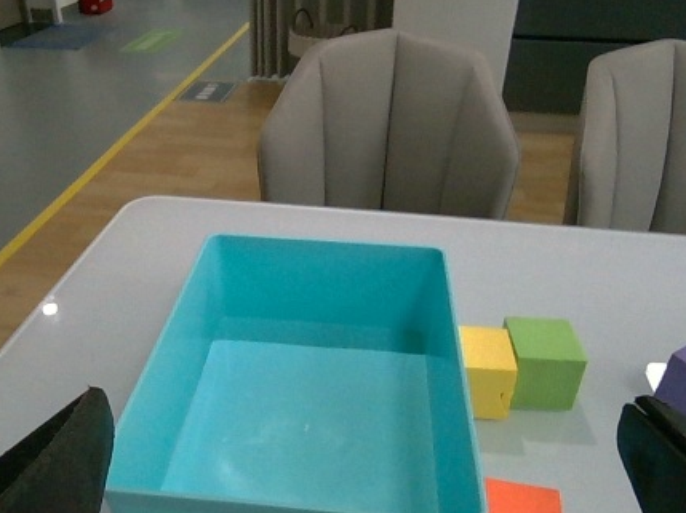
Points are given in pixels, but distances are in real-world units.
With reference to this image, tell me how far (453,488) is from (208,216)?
0.608 m

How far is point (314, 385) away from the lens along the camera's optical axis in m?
0.612

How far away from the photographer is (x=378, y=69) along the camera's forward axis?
39.52 inches

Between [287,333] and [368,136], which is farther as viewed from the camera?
[368,136]

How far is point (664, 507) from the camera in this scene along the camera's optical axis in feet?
0.299

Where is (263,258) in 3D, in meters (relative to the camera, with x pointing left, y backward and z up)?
(0.082, -0.649, -0.002)

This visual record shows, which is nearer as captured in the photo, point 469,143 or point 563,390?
point 563,390

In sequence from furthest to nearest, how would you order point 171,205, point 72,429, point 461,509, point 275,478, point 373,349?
point 171,205, point 373,349, point 275,478, point 461,509, point 72,429

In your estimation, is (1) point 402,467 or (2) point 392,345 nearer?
(1) point 402,467

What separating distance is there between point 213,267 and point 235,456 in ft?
0.646

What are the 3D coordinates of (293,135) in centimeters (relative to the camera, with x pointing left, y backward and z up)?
(7.9, -100.8, 19.0)

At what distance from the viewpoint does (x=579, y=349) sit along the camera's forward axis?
0.572m

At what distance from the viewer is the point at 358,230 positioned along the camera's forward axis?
93.9cm

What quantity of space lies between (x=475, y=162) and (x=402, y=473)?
60.0 cm

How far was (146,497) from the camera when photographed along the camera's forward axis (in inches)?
14.68

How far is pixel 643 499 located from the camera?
0.095 metres

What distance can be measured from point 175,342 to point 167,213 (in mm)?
453

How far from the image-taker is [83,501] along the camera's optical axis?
0.086m

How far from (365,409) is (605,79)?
70.4 centimetres

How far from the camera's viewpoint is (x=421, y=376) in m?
0.630

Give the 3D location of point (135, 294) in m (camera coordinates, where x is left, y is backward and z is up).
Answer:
(0.247, -0.743, -0.046)

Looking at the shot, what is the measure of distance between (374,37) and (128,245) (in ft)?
1.609

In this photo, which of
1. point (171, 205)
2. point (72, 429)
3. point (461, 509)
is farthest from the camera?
point (171, 205)
